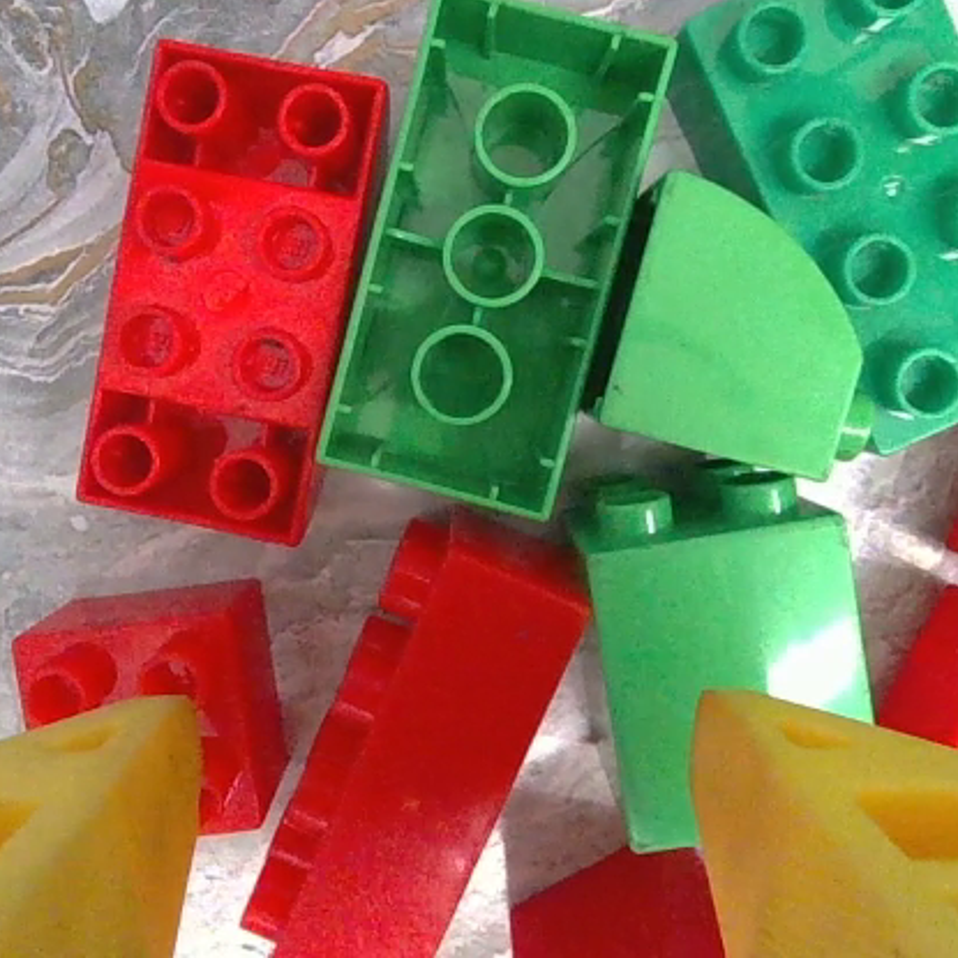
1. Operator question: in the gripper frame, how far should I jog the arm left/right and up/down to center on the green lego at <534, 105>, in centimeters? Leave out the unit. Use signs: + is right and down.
1.2, -5.6
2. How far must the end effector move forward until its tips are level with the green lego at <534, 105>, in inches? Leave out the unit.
2.1
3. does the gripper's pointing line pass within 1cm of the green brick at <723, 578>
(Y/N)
N.
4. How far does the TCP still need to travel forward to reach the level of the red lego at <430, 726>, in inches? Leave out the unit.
0.6
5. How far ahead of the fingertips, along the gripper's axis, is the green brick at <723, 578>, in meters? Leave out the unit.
0.021
